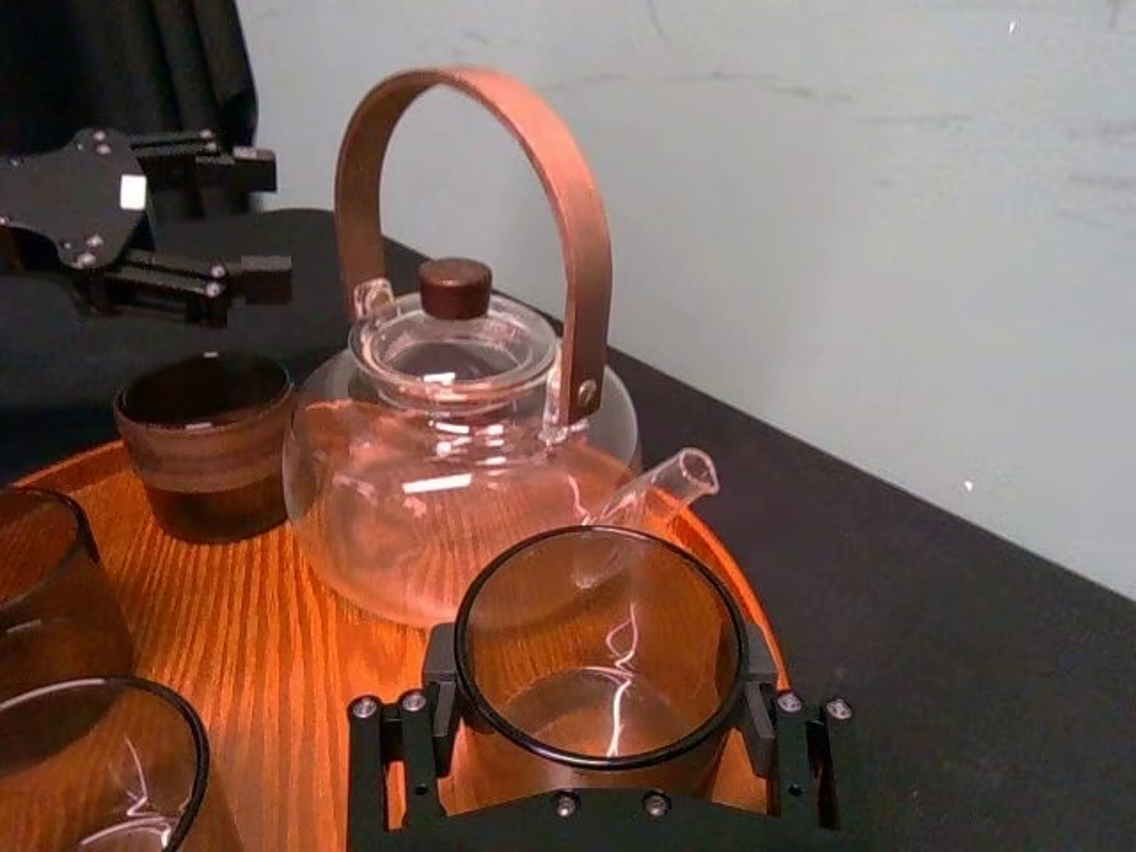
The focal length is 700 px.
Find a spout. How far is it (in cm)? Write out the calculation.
Location: (652, 497)
Edge pixels: (639, 476), (669, 522)
Apparent span = sqrt((669 - 639)^2 + (522 - 476)^2) = 55 px
Actual span: about 1.8 cm
Distance from the camera = focal length * actual span / apparent span = 700 * 1.8 / 55 = 22.9 cm
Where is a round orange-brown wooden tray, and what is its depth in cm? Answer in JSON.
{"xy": [238, 625], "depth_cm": 26.0}
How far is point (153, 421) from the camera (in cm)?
29.9
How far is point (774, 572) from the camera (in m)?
0.306
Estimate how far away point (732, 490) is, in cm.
35.6
